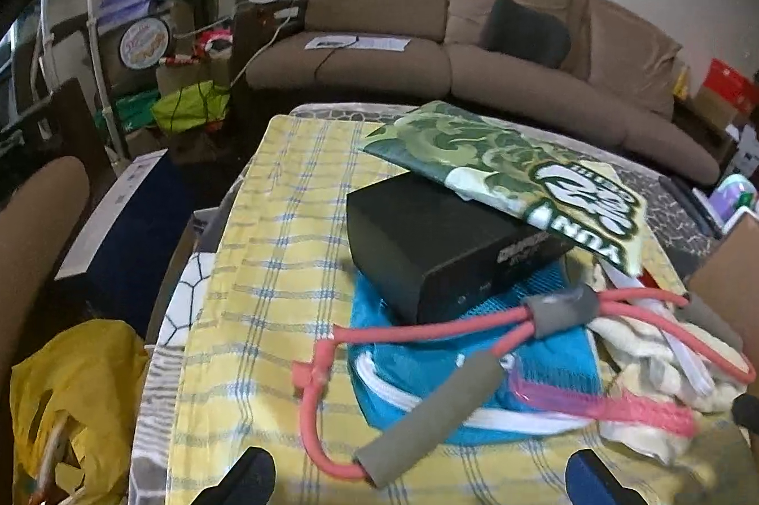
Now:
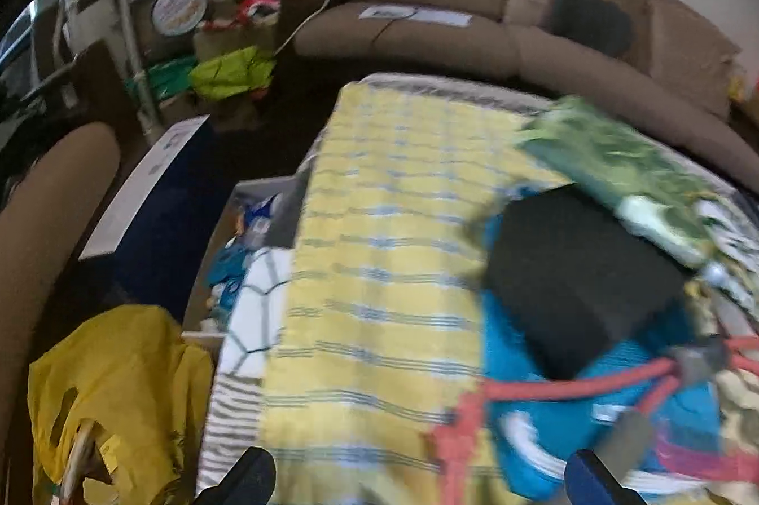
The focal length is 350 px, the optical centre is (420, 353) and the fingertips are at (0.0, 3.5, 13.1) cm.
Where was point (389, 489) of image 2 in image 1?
[261, 414]
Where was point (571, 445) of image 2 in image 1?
[424, 383]
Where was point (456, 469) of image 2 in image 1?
[309, 395]
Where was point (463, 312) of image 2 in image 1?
[339, 287]
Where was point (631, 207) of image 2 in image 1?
[453, 176]
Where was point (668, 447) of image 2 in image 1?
[533, 387]
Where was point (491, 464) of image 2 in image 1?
[352, 403]
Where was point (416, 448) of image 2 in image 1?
[286, 385]
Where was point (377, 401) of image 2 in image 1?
[261, 352]
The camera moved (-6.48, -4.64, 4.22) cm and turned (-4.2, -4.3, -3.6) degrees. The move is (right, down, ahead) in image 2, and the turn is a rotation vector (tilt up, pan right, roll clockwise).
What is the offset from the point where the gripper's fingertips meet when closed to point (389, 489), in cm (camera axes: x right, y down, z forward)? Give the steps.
Match in image 1: (261, 414)
Lens distortion: small
Corrected for the turn = (261, 414) rotated by (4.2, 4.3, 3.6) degrees = (290, 378)
Shift in y = 378 − 489 = -111 px
Pixels from centre = 378 − 353 = 25 px
Depth = (focal length × move down − pixels from centre × move ahead) ÷ shift = (350 × (-4.64) − 25 × 4.22) ÷ (-111) = (-1624 − 105.5) ÷ (-111) = -1729.5 ÷ (-111) = 15.6 cm
Right of the camera ≈ -1.5 cm
Down from the camera ≈ 6.4 cm
Offset = (right, down, depth) − fingertips = (-1.5, 6.4, 15.6) − (0.0, 3.5, 13.1) = (-1.5, 2.9, 2.5) cm
Between the fingers? no
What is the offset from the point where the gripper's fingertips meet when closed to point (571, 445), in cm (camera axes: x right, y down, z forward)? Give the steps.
Match in image 1: (424, 383)
Lens distortion: too large to triangulate
Depth by eye ≈ 17.0 cm
Right of the camera ≈ 8.1 cm
Down from the camera ≈ 4.9 cm
Offset = (right, down, depth) − fingertips = (8.1, 4.9, 17.0) − (0.0, 3.5, 13.1) = (8.1, 1.4, 3.9) cm
Between the fingers? no
